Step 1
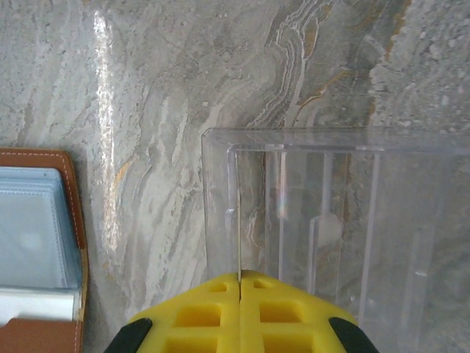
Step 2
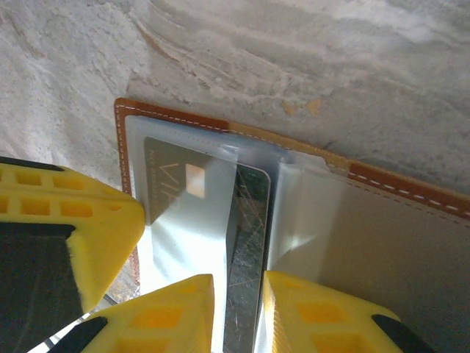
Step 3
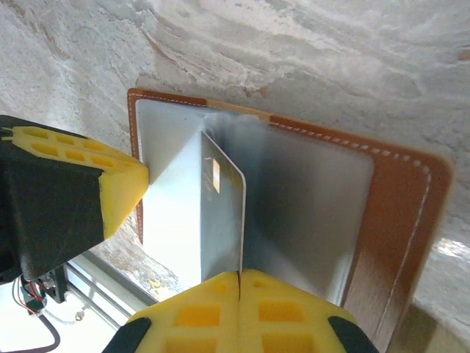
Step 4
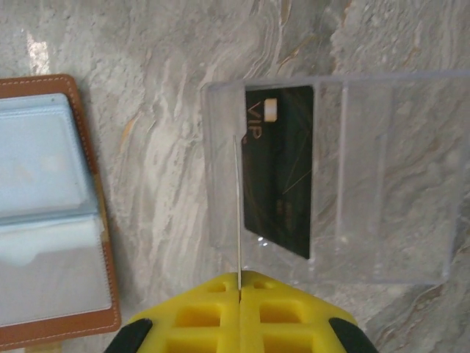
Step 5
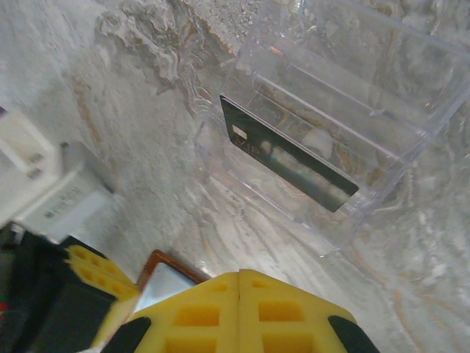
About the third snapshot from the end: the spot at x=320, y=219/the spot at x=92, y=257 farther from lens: the spot at x=92, y=257
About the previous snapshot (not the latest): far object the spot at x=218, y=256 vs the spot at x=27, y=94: the spot at x=218, y=256
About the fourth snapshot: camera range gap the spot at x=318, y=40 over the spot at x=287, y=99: 3.4 centimetres
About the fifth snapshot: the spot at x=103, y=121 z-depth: 25.0 centimetres
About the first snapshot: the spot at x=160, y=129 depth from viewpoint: 14.6 centimetres
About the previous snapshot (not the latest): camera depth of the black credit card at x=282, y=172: 14.5 centimetres
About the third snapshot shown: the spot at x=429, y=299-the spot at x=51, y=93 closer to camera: the spot at x=429, y=299
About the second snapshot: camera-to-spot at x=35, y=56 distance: 15.2 centimetres
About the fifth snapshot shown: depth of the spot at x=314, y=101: 19.4 centimetres
